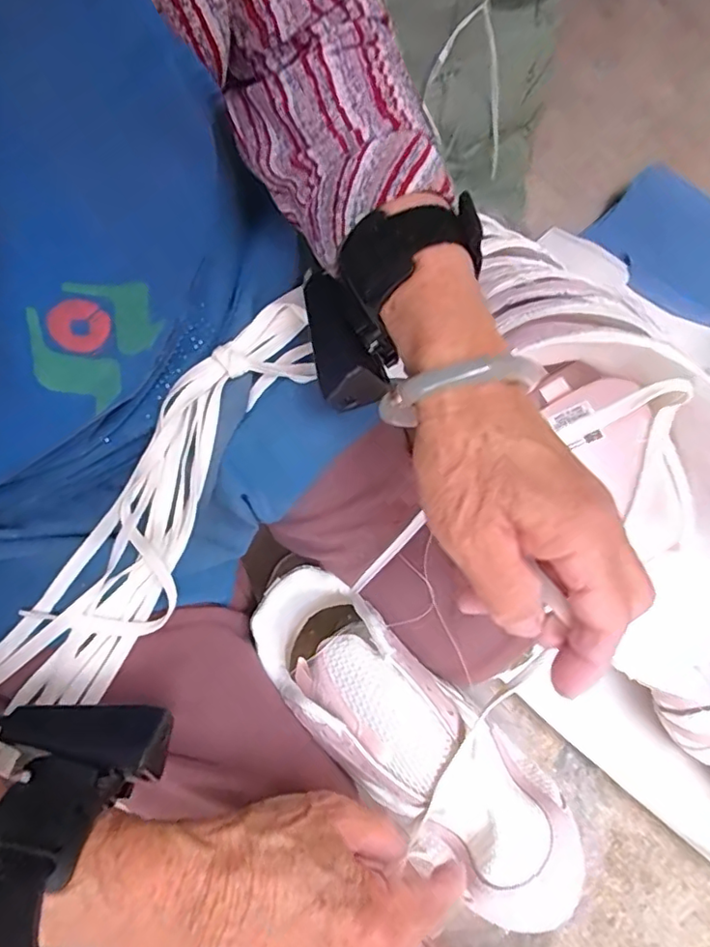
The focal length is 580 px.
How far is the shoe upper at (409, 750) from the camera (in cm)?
33.9
